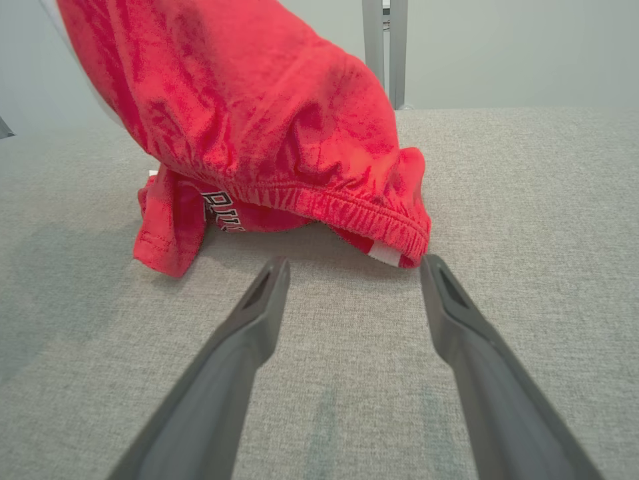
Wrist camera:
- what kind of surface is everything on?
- a grey fabric-like surface
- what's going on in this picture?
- a red piece of clothing with a ribbed elastic band is bunched up on a grey fabric surface, with two grey gripper fingers in front of it.
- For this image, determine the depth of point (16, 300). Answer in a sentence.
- It's about 9 inches away.
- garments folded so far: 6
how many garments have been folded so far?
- 6 garments
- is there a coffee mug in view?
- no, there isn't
